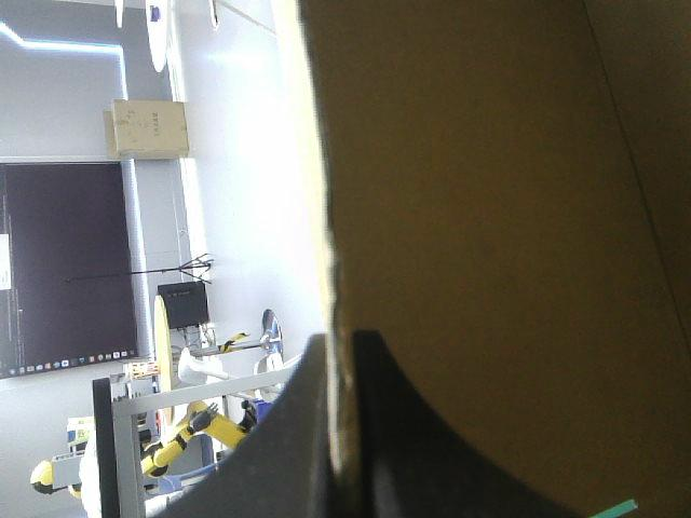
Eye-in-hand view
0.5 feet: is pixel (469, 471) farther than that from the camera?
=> Nope.
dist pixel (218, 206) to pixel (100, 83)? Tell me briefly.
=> The estimated distance from pixel (100, 83) to pixel (218, 206) is 4.5 feet.
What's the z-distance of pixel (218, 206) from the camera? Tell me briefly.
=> From the lens, pixel (218, 206) is about 11.9 feet away.
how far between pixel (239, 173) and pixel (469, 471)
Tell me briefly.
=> The vector from pixel (239, 173) to pixel (469, 471) has a length of 10.6 feet.
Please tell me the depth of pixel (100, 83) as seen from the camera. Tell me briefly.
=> The camera is separated from pixel (100, 83) by 13.1 feet.
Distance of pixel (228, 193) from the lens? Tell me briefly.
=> Along the camera's viewing axis, pixel (228, 193) is 11.2 feet out.
